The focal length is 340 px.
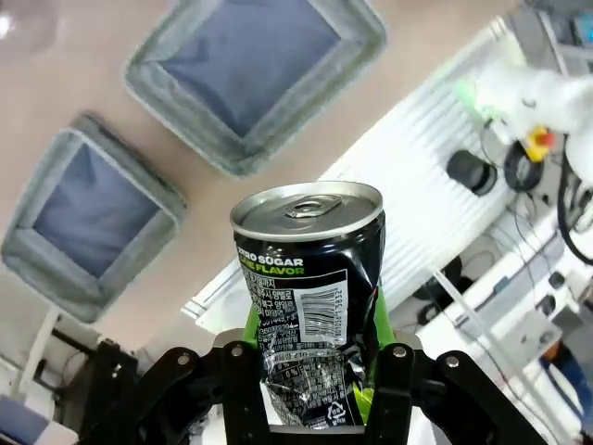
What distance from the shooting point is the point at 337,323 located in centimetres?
11.1

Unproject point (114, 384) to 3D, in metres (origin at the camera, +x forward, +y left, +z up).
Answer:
(1.423, 0.969, -0.812)

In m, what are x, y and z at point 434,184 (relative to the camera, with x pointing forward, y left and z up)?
(0.760, -0.317, 0.101)

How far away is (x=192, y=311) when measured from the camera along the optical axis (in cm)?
79.7

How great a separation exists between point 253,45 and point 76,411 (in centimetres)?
171.9

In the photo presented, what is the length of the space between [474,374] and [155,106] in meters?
0.408

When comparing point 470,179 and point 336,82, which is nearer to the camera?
point 336,82

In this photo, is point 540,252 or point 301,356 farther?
point 540,252

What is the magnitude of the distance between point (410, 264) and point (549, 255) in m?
0.473

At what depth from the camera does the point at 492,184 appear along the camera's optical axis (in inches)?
26.94

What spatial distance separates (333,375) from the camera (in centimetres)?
11.7

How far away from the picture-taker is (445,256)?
2.874 feet

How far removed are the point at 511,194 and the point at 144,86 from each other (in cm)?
93.1

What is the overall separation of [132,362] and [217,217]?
1.609 metres

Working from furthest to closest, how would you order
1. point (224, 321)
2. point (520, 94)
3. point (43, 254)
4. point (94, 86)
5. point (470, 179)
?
1. point (224, 321)
2. point (470, 179)
3. point (520, 94)
4. point (43, 254)
5. point (94, 86)

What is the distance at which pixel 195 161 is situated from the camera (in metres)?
0.478

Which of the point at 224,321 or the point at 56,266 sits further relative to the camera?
the point at 224,321

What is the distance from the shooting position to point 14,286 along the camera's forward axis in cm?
139.8

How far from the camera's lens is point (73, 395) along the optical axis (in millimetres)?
1366

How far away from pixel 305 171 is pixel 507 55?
0.577m

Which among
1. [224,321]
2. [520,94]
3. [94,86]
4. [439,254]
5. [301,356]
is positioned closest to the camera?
[301,356]

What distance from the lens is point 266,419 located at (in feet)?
0.265

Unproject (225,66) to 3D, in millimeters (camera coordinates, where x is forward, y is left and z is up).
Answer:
(415, 103, 219)
